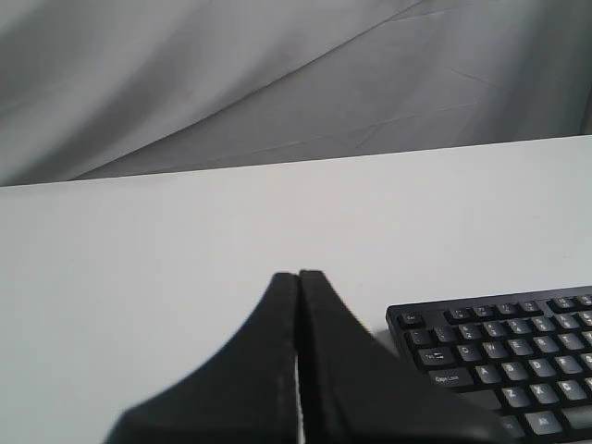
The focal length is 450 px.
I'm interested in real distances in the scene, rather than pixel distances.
* **distance between the spot at x=43, y=64 and the spot at x=431, y=60:** 747mm
* **far object the spot at x=423, y=200 vs the spot at x=220, y=287:** the spot at x=423, y=200
* **the spot at x=48, y=383 distance from lens:** 341mm
